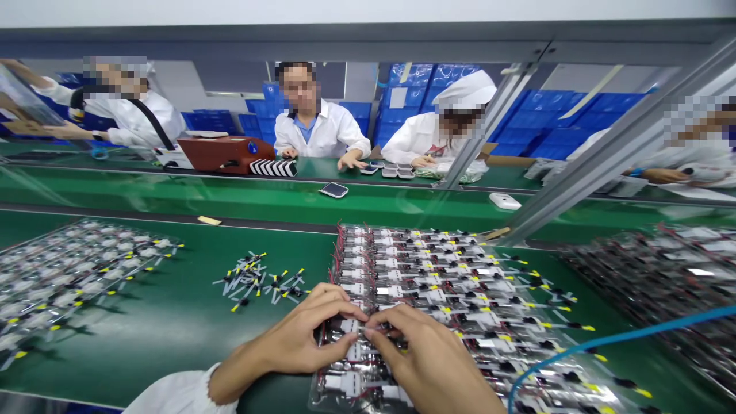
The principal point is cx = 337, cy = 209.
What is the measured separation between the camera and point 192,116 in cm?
339.1

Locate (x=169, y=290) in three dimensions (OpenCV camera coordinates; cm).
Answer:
(-30.3, 19.4, 32.7)

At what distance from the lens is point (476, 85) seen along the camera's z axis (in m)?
0.637

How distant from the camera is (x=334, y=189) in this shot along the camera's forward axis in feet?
2.059

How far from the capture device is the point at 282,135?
1.120 meters

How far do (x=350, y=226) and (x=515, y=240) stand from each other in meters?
0.384

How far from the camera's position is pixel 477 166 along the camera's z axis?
0.773 meters

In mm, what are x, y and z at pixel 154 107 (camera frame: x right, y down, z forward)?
(-931, -690, 920)

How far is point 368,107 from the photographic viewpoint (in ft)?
9.647

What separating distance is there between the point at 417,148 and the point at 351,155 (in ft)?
1.403

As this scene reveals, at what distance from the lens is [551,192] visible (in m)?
0.326

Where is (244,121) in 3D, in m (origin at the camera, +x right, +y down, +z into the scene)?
(-1.726, -2.173, 3.352)

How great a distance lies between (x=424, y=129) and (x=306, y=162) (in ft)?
2.362

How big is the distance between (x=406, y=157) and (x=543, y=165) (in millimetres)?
578

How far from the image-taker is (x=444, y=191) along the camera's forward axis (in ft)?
2.366

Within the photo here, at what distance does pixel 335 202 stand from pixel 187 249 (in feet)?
1.375

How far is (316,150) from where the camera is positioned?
3.634 ft
